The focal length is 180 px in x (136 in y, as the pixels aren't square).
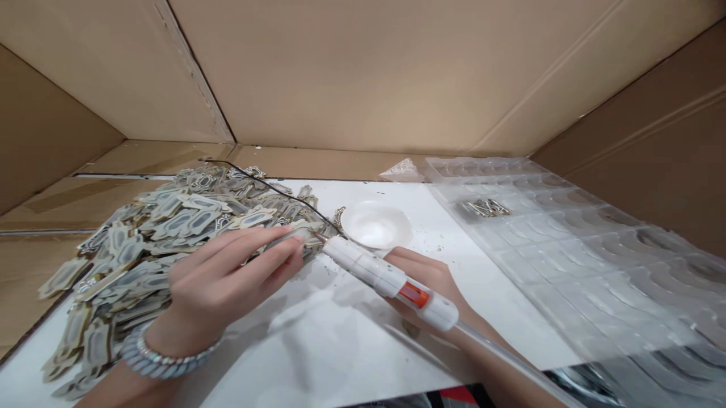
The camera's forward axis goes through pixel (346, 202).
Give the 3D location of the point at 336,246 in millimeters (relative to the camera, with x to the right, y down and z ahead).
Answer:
(-9, 51, 154)

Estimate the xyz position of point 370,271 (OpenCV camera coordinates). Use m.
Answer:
(0.017, 0.067, 0.130)

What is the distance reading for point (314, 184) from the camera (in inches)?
16.01

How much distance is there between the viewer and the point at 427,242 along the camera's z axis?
32.3cm

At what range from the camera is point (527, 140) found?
21.22 inches

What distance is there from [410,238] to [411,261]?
164 mm

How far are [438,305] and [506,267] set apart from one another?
0.943ft

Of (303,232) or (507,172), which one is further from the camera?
(507,172)

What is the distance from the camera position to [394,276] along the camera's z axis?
5.03 inches

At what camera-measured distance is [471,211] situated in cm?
35.9

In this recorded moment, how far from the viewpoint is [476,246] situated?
328 millimetres

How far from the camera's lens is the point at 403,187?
1.400 ft

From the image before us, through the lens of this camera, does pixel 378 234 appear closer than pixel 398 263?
No

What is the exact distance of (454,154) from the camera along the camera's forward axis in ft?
1.879

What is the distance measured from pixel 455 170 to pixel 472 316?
1.441ft

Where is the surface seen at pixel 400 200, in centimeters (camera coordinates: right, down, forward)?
(11.9, -0.6, 39.7)

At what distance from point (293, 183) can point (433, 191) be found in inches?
13.05

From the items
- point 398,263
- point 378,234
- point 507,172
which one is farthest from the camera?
point 507,172

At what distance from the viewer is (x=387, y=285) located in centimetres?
12.6

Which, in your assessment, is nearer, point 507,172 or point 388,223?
point 388,223

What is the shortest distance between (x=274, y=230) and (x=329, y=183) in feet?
0.920

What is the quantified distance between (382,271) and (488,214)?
337 millimetres

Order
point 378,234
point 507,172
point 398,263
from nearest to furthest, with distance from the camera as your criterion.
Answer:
point 398,263
point 378,234
point 507,172
